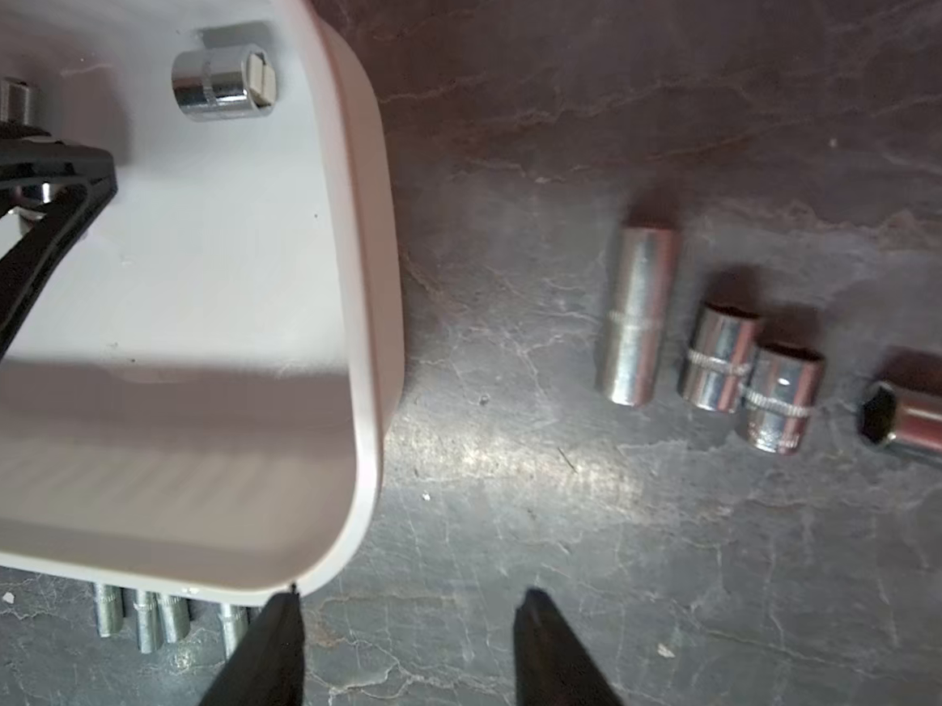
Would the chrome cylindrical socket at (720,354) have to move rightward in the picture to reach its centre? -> no
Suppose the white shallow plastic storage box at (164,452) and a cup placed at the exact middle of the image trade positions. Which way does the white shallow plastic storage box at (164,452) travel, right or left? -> right
